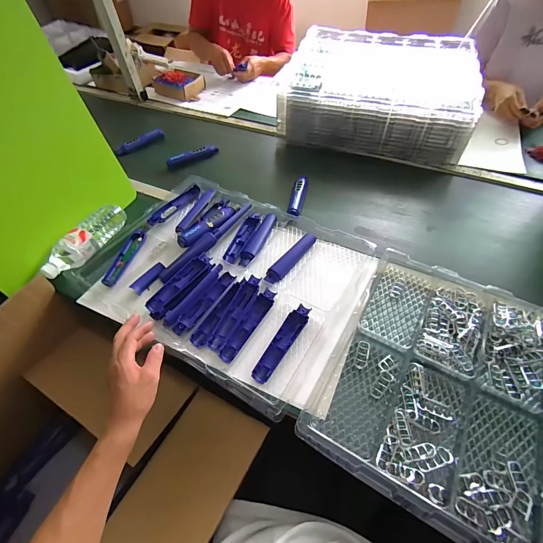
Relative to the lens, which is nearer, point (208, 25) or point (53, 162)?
point (53, 162)

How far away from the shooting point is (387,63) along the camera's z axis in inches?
39.27

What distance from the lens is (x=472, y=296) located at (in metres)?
0.621

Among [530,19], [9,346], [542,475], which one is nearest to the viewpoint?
[542,475]

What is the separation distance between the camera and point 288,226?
30.76 inches

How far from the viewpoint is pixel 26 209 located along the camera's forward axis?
683mm

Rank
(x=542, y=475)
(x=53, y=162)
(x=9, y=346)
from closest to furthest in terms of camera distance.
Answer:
(x=542, y=475) → (x=9, y=346) → (x=53, y=162)

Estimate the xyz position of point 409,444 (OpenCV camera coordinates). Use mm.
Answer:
(206, 258, 465)

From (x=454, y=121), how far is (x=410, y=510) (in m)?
0.896

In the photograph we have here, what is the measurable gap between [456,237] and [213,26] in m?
1.406

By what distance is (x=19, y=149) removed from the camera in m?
0.646

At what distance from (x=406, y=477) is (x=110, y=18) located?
5.015ft

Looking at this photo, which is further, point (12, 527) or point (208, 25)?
point (208, 25)

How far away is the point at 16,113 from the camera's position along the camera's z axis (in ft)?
2.055

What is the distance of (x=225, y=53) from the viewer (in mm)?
1319

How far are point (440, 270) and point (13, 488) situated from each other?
42.03 inches

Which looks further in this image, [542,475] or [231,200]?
[231,200]

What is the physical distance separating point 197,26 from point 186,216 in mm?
1194

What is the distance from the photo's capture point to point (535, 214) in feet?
2.600

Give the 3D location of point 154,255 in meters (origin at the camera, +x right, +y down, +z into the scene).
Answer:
(-0.277, -0.039, 0.740)

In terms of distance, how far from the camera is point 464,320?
589mm

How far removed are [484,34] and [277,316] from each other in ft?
4.154

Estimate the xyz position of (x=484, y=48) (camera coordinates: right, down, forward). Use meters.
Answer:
(0.751, -0.785, 1.099)
